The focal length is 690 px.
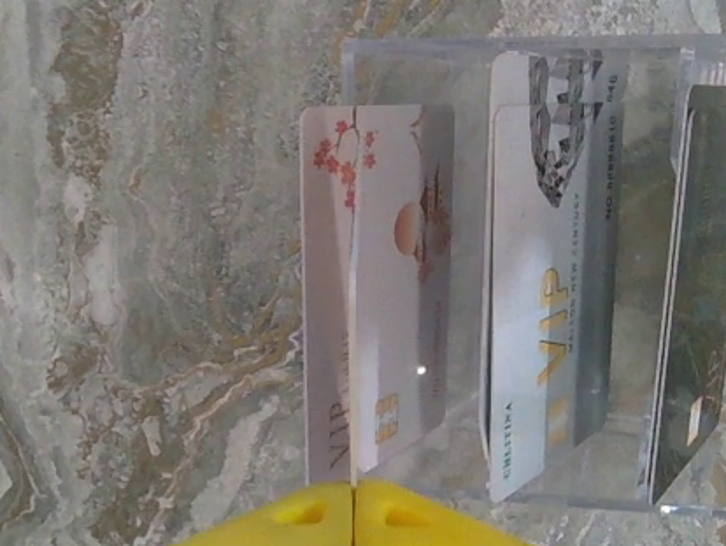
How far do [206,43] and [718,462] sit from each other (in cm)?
20.0

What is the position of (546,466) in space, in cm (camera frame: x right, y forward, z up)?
(4.4, 16.5, -4.6)

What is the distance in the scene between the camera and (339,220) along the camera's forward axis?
0.448 ft

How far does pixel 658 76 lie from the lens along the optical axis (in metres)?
0.179

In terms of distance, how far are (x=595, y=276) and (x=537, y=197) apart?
0.118 feet

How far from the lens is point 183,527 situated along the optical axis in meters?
0.269

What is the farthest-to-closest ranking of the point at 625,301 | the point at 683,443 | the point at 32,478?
the point at 32,478 → the point at 625,301 → the point at 683,443

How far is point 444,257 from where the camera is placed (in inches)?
6.93

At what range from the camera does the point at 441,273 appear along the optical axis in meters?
0.176

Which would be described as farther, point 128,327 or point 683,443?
point 128,327

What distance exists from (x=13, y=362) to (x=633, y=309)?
235 mm

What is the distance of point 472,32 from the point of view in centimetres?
19.3

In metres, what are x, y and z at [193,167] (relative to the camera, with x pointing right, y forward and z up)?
(-0.057, 0.229, 0.035)

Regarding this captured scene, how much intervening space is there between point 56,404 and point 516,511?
182mm

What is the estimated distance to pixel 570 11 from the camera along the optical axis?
0.603ft

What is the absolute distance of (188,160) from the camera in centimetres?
22.9

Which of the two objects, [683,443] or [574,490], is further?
[574,490]

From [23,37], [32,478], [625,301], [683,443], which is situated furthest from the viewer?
[32,478]

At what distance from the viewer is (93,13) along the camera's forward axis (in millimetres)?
227

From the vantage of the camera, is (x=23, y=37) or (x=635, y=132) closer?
(x=635, y=132)

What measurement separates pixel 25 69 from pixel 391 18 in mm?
136

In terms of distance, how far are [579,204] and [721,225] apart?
0.034 m

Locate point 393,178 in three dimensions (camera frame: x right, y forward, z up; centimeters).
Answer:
(0.7, 15.1, 2.1)
